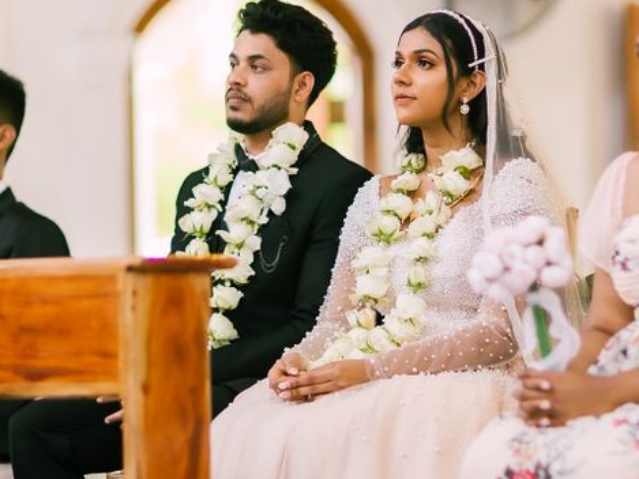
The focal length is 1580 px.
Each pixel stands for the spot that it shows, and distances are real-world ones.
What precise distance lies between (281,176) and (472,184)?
0.55 metres

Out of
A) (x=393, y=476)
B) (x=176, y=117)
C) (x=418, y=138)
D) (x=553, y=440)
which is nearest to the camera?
(x=553, y=440)

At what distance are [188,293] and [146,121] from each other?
6938 mm

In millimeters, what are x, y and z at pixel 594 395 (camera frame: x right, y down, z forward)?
(484, 274, 2775)

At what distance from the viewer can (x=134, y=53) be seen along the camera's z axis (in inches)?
305

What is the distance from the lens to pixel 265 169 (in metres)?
4.05

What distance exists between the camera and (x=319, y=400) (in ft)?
11.3

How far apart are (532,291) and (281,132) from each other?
1380 millimetres

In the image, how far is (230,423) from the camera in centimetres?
358

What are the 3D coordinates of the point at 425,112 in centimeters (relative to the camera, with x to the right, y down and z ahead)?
(25, -30, 372)

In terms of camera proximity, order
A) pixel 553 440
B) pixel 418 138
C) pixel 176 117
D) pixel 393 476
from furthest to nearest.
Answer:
pixel 176 117, pixel 418 138, pixel 393 476, pixel 553 440

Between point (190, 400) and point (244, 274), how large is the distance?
1180 millimetres

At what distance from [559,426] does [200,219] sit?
5.20 feet

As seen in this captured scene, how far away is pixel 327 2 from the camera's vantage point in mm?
8170

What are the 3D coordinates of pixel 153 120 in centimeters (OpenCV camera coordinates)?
(-101, -73, 963)

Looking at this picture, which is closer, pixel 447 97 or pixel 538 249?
pixel 538 249

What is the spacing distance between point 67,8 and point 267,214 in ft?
12.2

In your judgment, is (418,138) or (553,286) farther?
(418,138)

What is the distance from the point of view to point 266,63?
4.08 m

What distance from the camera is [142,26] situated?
7.75m

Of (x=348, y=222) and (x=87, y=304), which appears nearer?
(x=87, y=304)

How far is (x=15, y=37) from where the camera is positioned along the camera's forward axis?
287 inches

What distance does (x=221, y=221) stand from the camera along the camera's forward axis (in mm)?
4131
